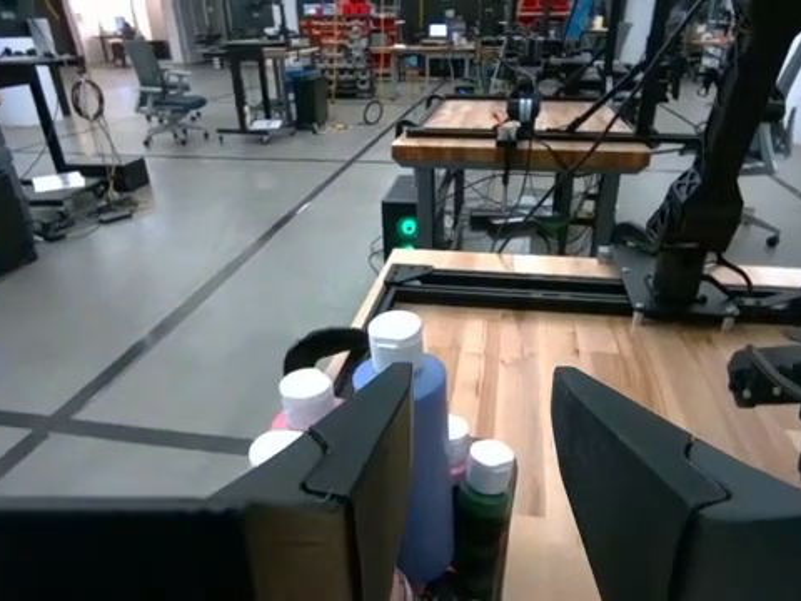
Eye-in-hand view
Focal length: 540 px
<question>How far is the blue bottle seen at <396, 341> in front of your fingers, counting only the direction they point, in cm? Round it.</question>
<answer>15 centimeters</answer>
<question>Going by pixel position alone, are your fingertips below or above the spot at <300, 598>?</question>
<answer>Above</answer>
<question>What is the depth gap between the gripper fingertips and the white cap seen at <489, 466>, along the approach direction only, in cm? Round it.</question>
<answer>17 centimeters</answer>
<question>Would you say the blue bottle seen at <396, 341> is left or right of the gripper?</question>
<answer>Left</answer>
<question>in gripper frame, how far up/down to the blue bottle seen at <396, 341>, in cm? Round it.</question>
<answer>5 centimeters down</answer>
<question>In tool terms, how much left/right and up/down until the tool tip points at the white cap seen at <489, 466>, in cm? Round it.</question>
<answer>2 centimeters right, 14 centimeters down</answer>
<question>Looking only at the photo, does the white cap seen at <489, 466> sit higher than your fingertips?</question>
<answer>No</answer>
